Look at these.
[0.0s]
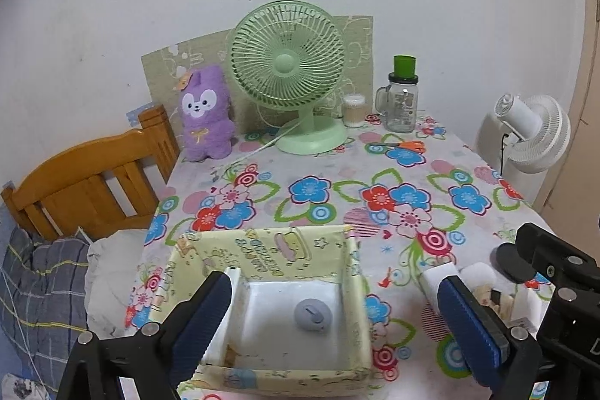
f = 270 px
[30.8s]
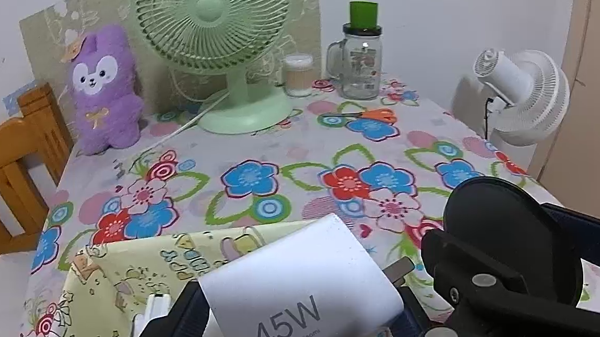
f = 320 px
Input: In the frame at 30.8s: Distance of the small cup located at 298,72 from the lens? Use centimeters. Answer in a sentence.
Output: The small cup located at 298,72 appears at a camera distance of 58.0 centimetres.
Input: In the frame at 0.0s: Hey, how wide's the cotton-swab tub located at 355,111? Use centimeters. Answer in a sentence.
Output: Side to side, the width of the cotton-swab tub located at 355,111 is about 6.6 centimetres.
